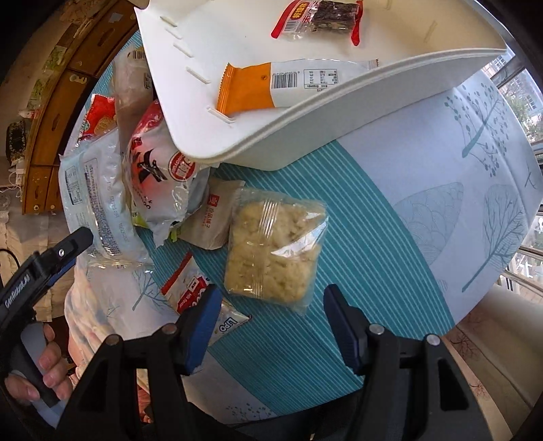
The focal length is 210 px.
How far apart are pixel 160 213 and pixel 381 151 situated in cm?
16.2

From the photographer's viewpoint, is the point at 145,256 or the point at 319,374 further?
the point at 145,256

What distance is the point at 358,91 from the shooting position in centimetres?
6.3

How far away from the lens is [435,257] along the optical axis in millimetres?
130

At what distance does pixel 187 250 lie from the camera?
0.189 meters

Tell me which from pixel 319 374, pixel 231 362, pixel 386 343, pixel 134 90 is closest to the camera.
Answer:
pixel 386 343

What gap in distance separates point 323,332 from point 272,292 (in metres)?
0.066

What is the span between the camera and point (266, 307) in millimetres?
175

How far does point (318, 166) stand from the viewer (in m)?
0.147

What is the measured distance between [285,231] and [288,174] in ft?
0.153

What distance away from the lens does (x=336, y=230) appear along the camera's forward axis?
150 millimetres

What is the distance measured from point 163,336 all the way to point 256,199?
11.0cm

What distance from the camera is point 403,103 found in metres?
0.106

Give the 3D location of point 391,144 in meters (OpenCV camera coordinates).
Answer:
(0.091, -0.068, 0.129)

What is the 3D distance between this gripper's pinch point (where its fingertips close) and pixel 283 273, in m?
0.017

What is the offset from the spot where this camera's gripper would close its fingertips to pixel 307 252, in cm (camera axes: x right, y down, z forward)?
(2.3, -2.4, 1.0)

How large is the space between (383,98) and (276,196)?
0.099 metres

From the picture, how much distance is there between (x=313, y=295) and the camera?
159 millimetres

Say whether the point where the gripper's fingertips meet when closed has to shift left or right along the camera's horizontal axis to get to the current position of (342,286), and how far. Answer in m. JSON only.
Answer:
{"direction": "right", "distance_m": 0.055}

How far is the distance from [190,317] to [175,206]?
0.064 m

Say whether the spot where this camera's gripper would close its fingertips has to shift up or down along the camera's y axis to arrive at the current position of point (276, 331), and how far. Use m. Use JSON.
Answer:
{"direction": "down", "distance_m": 0.052}

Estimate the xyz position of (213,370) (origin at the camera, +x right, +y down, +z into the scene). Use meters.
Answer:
(-0.072, 0.167, 0.207)

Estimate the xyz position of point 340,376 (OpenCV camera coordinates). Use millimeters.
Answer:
(69, 144, 164)

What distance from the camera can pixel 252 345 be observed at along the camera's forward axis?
18.4cm

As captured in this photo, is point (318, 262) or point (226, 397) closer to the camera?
point (318, 262)

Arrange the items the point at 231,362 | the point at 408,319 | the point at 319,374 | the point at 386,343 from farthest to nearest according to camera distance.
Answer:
the point at 231,362, the point at 319,374, the point at 408,319, the point at 386,343

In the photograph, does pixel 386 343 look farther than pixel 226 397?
No
